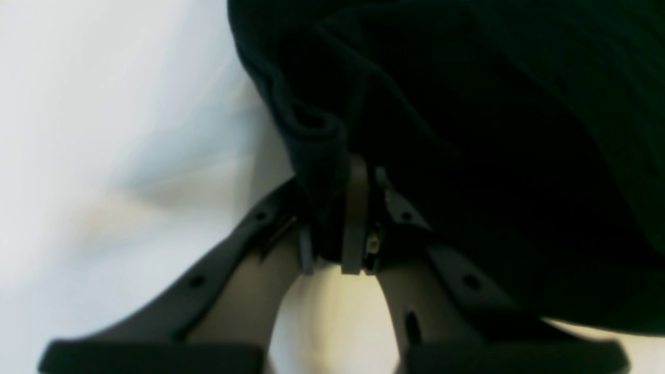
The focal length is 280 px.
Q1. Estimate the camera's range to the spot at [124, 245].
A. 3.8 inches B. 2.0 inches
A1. A

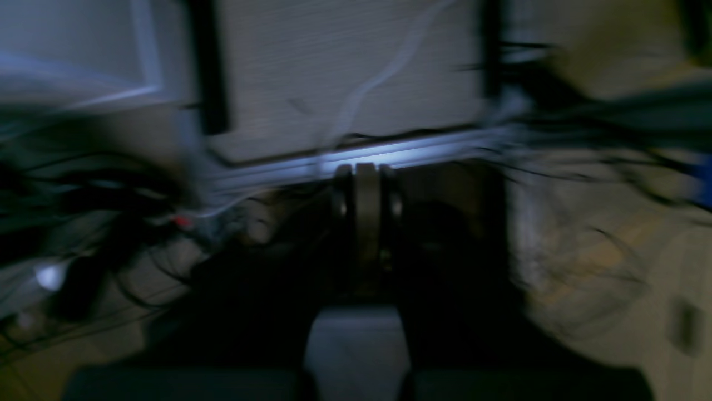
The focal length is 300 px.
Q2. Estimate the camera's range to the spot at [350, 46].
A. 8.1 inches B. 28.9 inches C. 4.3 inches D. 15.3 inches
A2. A

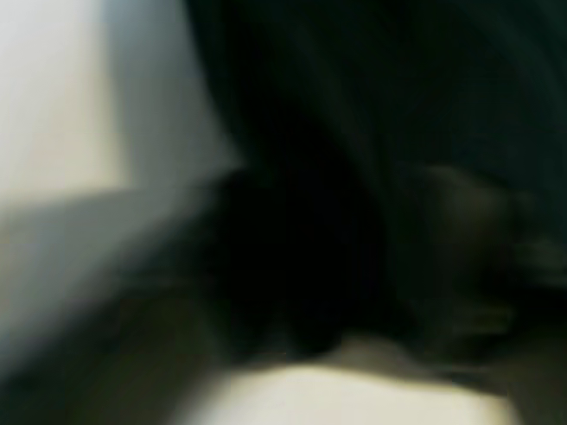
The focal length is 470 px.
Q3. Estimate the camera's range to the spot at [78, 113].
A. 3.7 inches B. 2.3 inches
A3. A

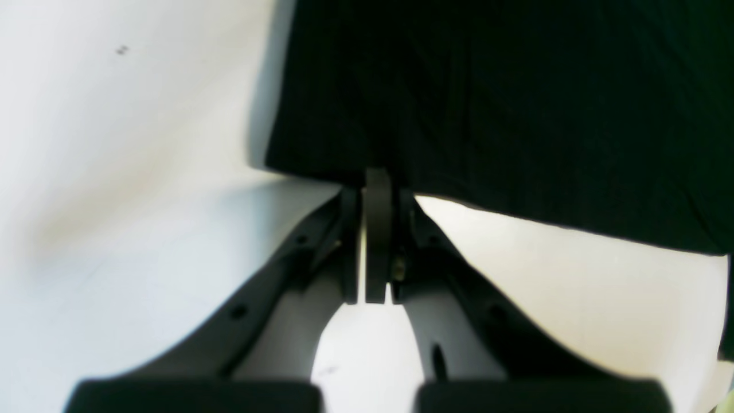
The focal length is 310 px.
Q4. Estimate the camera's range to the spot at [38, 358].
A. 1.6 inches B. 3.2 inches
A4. B

